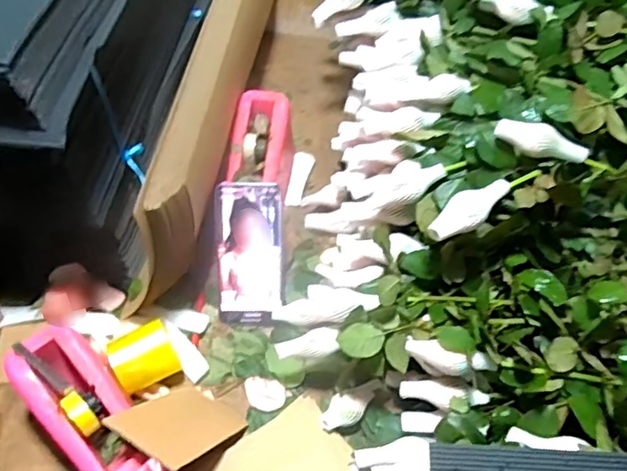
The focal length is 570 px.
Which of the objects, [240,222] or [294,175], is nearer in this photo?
[240,222]

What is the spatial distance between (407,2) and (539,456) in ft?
1.747

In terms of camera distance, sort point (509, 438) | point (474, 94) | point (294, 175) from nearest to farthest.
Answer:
point (509, 438)
point (474, 94)
point (294, 175)

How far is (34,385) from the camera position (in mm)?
507

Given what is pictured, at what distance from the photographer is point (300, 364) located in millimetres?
616

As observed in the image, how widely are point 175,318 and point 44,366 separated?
0.496 feet

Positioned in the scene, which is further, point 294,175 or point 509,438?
point 294,175

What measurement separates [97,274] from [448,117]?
1.408ft

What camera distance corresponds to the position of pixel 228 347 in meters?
0.629

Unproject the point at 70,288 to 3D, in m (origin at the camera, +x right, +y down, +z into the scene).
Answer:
(-0.272, 0.060, 0.644)

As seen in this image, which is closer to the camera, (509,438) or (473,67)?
(509,438)

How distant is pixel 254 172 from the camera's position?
702mm

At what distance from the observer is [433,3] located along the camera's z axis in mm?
704

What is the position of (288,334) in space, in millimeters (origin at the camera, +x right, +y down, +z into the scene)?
(-28, 114, 645)

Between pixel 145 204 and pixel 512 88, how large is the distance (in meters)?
0.411

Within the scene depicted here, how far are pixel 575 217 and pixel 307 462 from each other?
1.233ft

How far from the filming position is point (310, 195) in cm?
75.4

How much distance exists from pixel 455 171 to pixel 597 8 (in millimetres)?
257

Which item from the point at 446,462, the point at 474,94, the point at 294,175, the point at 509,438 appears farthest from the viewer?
the point at 294,175

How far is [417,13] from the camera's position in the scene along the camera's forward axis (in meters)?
0.713

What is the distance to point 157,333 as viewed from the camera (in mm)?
589

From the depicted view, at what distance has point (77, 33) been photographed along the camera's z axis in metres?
0.489

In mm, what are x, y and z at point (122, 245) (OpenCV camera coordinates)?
(-212, 12, 637)
